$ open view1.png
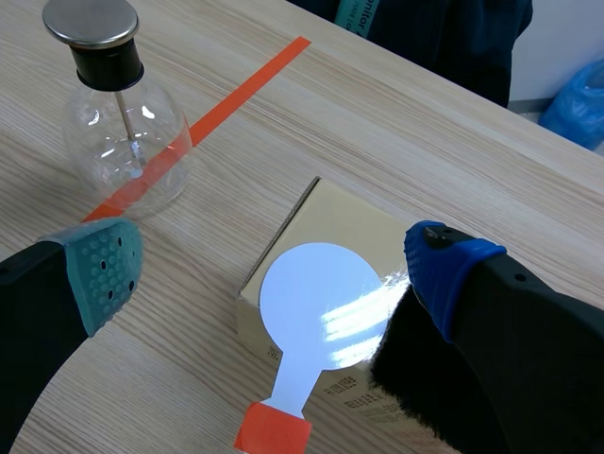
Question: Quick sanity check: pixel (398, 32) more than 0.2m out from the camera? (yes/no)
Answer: Yes

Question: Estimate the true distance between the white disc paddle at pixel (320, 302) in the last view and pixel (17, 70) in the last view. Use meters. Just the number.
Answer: 0.424

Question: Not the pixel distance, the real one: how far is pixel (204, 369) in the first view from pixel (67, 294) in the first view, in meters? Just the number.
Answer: 0.200

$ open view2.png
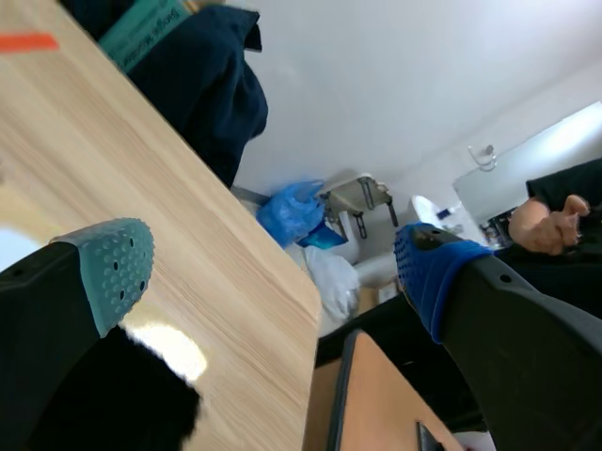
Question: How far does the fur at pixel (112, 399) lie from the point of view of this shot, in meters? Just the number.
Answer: 0.292

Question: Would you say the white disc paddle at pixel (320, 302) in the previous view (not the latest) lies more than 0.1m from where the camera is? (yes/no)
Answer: Yes

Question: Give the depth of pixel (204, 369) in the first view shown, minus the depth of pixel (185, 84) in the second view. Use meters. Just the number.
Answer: -0.302

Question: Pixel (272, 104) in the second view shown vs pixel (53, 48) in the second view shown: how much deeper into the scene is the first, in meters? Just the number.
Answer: 1.067

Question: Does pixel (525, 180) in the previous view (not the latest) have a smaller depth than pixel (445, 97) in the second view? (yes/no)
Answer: Yes

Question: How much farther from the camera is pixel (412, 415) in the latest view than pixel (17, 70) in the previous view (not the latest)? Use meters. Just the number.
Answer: 0.298

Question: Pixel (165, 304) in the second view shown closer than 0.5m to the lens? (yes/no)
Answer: Yes

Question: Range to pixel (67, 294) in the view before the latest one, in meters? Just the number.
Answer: 0.090

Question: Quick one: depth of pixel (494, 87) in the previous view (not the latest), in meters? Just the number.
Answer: 0.588

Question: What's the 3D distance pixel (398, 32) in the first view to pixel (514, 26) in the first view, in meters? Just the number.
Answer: 0.190

